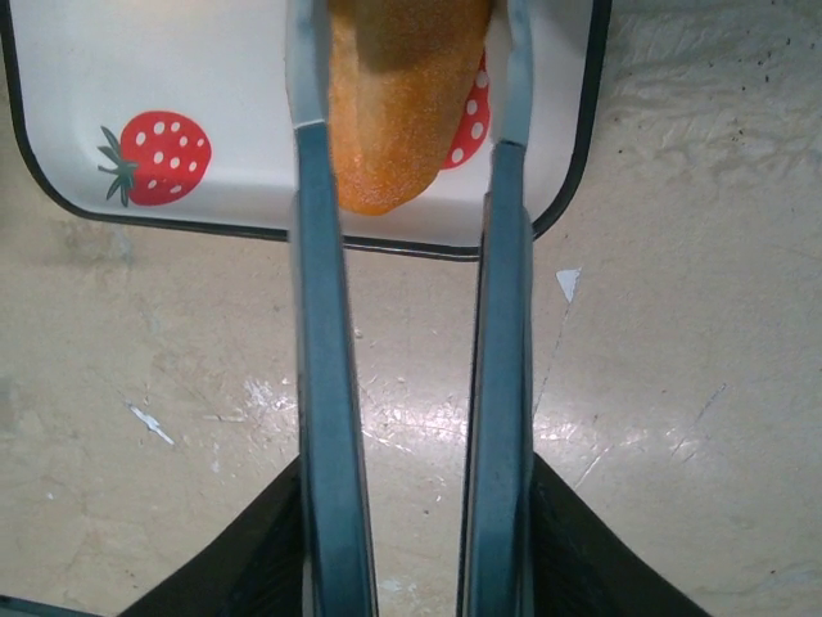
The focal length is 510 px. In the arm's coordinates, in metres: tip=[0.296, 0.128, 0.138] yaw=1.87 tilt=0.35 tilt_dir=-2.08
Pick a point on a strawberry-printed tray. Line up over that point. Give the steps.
Strawberry-printed tray: at (193, 64)
Spot straight below the gripper: (419, 477)
Offset right in the image ≈ -0.137 m
Offset up in the image ≈ 0.109 m
Image right, in the arm's axes = (cos(yaw), sin(yaw)) = (cos(1.87), sin(1.87)) = (-0.295, 0.956)
Image up, in the arm's axes = (-sin(yaw), cos(yaw)) = (-0.956, -0.295)
Move = offset right · image right + offset up · image up = -0.137 · (-0.295, 0.956) + 0.109 · (-0.956, -0.295) = (-0.064, -0.163) m
Target = tip + move = (0.296, 0.128) + (-0.064, -0.163) = (0.232, -0.035) m
Distance to move = √((-0.064)² + (-0.163)²) = 0.175 m
Lined up to begin with (within 0.02 m)? 0.175 ≥ 0.02, so no
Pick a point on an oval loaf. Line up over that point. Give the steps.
Oval loaf: at (405, 116)
Spot straight below the gripper: (419, 477)
Offset right in the image ≈ -0.022 m
Offset up in the image ≈ 0.075 m
Image right, in the arm's axes = (cos(yaw), sin(yaw)) = (cos(1.87), sin(1.87)) = (-0.295, 0.956)
Image up, in the arm's axes = (-sin(yaw), cos(yaw)) = (-0.956, -0.295)
Move = offset right · image right + offset up · image up = -0.022 · (-0.295, 0.956) + 0.075 · (-0.956, -0.295) = (-0.065, -0.043) m
Target = tip + move = (0.296, 0.128) + (-0.065, -0.043) = (0.231, 0.085) m
Distance to move = √((-0.065)² + (-0.043)²) = 0.078 m
Lined up to begin with (within 0.02 m)? 0.078 ≥ 0.02, so no
